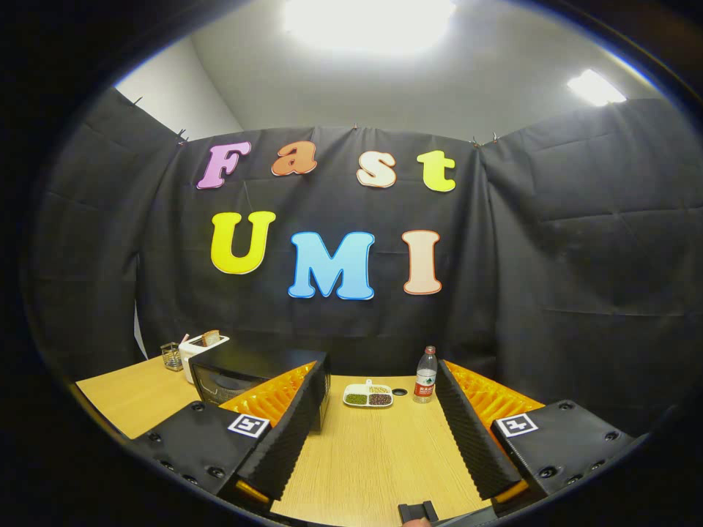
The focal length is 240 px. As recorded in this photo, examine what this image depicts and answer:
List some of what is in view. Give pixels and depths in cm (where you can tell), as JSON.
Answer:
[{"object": "wooden table", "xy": [372, 454]}, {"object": "plastic water bottle", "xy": [425, 375]}, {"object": "small glass cup", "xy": [171, 356]}, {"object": "black toaster oven", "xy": [233, 369]}, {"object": "small white divided dish", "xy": [368, 396], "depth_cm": 58.7}, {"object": "small dark disc", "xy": [400, 392], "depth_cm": 61.2}]

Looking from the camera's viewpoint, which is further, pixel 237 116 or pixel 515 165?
pixel 237 116

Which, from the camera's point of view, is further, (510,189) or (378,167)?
(378,167)

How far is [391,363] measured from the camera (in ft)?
2.905

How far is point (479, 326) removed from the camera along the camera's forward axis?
2.737 feet

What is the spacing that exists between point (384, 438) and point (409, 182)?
1.095m

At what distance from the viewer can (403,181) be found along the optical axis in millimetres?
1005

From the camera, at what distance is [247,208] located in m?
0.999

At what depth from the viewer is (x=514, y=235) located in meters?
0.766

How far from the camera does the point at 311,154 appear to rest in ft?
3.472

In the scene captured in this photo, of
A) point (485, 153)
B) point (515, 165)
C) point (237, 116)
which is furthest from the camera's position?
point (237, 116)

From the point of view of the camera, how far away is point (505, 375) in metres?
0.651

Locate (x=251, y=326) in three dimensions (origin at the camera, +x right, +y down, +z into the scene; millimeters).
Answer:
(-437, 304, 914)

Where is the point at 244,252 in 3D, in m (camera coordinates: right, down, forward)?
(-0.476, -0.058, 0.964)

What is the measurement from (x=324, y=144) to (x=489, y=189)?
860 mm

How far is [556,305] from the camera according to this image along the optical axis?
1.762 feet

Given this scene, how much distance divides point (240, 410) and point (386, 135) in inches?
51.97

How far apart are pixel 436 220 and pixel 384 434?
36.59 inches
